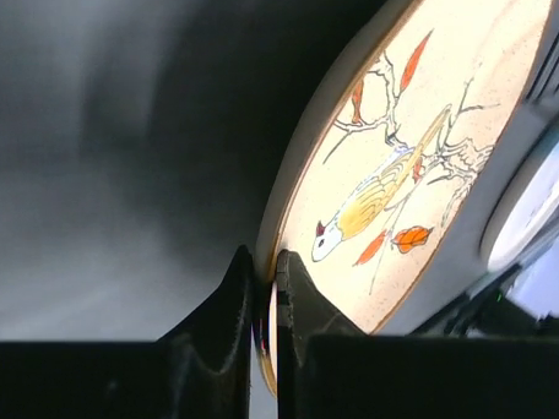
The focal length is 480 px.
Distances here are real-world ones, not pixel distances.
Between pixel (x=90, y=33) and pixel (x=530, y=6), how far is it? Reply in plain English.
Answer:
roughly 17.4 centimeters
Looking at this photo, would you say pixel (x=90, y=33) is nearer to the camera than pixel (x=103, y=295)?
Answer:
yes
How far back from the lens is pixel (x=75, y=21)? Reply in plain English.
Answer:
Its depth is about 10.0 centimeters.
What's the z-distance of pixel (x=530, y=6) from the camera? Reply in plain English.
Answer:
The camera is 19.2 centimeters from pixel (x=530, y=6).
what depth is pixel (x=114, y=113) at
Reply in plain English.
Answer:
Roughly 11.9 centimeters from the viewpoint.
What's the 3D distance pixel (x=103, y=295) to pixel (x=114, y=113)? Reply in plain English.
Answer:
About 6.4 centimeters.
